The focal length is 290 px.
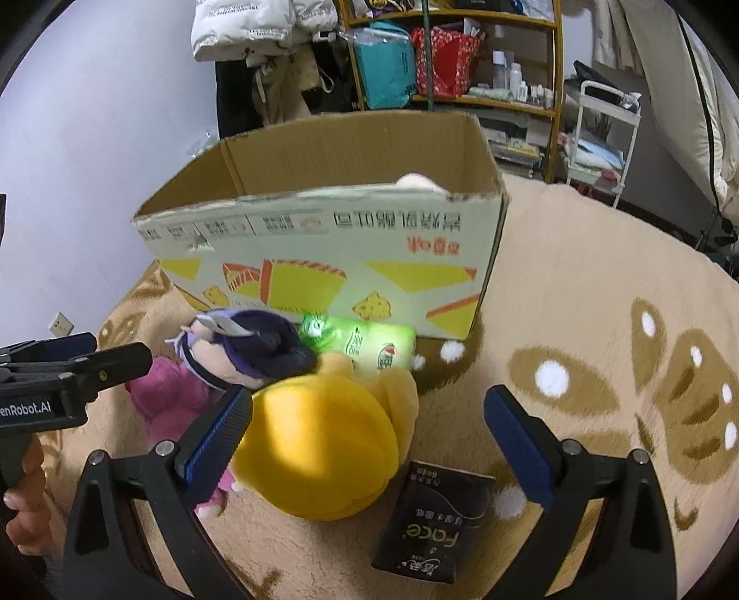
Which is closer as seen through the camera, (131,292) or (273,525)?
(273,525)

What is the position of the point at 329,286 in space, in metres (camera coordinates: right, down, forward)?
(-0.023, -0.011, 0.166)

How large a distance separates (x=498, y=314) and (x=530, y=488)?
151 millimetres

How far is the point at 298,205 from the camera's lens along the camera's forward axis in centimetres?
12.0

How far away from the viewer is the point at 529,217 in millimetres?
267

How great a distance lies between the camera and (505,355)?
17.5 cm

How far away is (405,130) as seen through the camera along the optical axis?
20.5cm

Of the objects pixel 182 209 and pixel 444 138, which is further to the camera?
pixel 444 138

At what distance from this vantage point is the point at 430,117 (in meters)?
0.19

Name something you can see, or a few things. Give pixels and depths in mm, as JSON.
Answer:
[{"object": "cardboard box", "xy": [333, 258], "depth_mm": 145}]

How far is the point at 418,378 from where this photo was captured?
0.18m

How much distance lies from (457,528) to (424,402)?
81 mm

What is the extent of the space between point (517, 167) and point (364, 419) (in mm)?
1042

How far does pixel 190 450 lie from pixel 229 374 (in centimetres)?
8.1

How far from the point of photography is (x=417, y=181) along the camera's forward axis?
0.574 feet

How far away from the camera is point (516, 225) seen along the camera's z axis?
0.853ft

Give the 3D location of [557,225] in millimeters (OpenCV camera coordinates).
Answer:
(208, -90, 255)

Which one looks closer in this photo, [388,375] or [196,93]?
[388,375]
